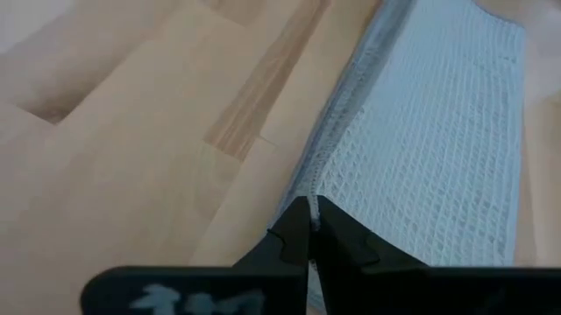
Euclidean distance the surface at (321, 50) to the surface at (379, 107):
3 inches
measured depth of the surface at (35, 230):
5 inches
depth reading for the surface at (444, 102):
10 inches
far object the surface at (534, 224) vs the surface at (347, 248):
the surface at (534, 224)
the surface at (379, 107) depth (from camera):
9 inches
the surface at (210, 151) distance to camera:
7 inches
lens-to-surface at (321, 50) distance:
9 inches
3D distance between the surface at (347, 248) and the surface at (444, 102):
10 inches
